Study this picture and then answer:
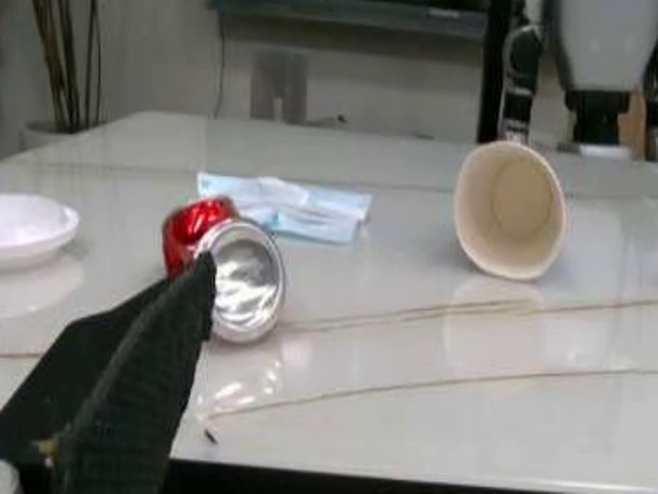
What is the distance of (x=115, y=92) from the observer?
270.2 cm

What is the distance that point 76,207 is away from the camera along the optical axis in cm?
55.8

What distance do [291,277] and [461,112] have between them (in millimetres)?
2253

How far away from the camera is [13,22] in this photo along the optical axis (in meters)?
2.687

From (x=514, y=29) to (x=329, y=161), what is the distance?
1.794 feet

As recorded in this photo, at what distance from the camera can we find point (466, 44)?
2.483 metres

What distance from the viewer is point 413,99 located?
2.559 meters

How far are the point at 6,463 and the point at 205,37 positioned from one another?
2.674m

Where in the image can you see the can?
[226,263]

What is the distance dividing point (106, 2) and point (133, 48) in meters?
0.175

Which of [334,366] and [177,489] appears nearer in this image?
[177,489]

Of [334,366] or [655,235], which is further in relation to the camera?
[655,235]

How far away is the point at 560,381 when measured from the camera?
12.86 inches

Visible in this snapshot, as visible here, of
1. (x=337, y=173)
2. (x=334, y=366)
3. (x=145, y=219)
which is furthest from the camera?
(x=337, y=173)

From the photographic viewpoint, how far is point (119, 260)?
453 mm

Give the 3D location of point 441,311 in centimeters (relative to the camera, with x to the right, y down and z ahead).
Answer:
(8.3, 3.4, 40.4)

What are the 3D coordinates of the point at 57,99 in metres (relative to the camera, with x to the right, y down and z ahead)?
(-1.086, -0.448, 2.472)

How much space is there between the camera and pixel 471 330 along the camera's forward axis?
1.235ft
